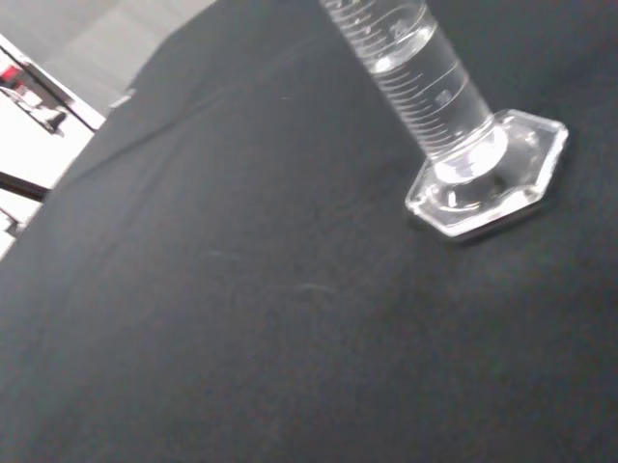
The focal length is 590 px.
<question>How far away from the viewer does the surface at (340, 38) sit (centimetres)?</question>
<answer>42.6</answer>
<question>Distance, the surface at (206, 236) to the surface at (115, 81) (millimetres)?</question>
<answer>1799</answer>
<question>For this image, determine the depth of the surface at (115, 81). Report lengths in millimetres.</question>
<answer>1970</answer>
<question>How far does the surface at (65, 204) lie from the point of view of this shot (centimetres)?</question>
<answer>59.6</answer>
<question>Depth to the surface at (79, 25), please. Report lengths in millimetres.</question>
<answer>1819</answer>
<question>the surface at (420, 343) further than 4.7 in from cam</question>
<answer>yes</answer>
